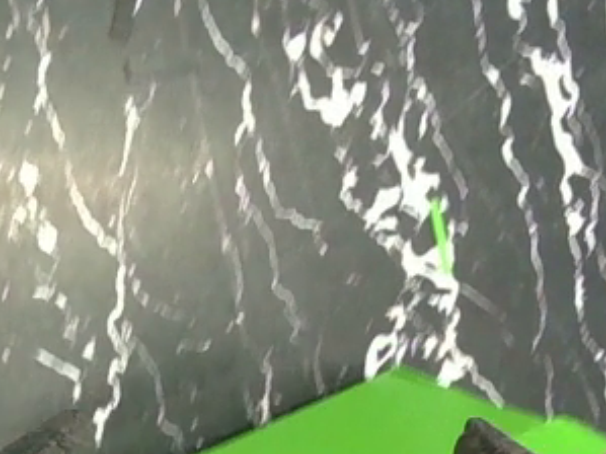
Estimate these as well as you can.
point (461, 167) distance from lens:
407 mm
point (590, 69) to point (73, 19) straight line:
265 mm
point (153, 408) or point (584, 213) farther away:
Point (584, 213)
